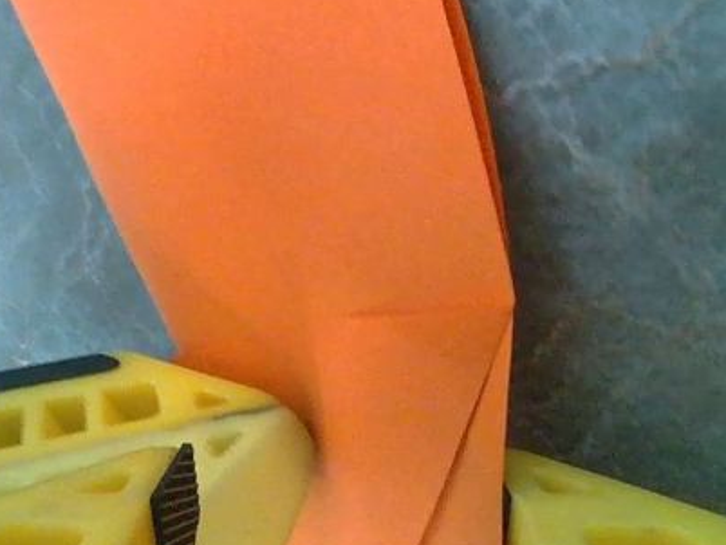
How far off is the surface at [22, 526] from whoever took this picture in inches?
Looks like 2.8 inches.

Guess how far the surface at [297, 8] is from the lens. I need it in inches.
Close to 3.7 inches.

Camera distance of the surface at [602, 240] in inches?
Around 3.2 inches.

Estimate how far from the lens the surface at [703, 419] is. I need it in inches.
Maybe 3.2 inches.

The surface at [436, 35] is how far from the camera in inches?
Looks like 3.3 inches.

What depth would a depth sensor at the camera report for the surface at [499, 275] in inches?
Estimated at 3.6 inches.

